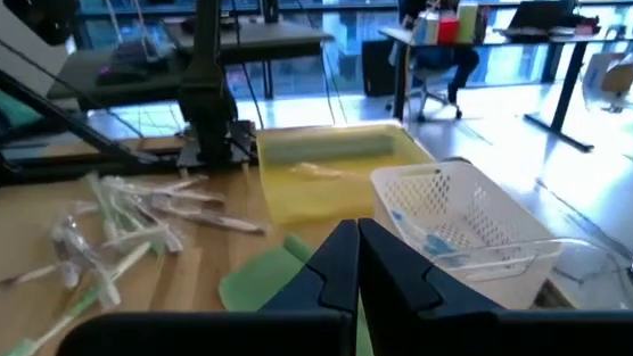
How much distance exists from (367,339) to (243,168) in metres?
0.40

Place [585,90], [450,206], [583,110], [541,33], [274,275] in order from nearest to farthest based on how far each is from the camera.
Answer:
1. [274,275]
2. [450,206]
3. [541,33]
4. [583,110]
5. [585,90]

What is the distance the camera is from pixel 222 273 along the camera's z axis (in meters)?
0.44

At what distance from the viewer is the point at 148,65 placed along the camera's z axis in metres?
1.03

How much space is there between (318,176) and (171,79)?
59.5 cm

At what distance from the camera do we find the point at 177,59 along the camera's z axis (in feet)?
3.62

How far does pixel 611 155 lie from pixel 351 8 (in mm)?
2427

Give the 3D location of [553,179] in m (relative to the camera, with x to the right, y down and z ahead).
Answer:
(1.506, 0.008, 2.278)

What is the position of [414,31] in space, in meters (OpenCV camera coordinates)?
(0.604, -0.899, 2.208)

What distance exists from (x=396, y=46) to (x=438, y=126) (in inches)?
33.81

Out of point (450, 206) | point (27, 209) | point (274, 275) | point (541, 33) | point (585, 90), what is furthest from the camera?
point (585, 90)

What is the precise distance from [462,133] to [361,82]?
120.8 cm

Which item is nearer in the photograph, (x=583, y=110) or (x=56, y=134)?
(x=56, y=134)

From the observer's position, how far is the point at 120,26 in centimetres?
309.9

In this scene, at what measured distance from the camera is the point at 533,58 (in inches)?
145.74

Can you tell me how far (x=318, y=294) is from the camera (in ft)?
0.21

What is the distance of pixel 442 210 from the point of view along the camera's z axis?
20.26 inches

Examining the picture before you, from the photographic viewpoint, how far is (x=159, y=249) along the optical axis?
47.4 cm

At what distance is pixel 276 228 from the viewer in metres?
0.51

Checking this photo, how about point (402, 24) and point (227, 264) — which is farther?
point (402, 24)

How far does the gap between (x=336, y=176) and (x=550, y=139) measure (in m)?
2.84

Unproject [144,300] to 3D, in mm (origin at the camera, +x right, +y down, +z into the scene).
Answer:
(-186, 133, 404)

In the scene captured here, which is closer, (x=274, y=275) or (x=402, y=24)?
(x=274, y=275)
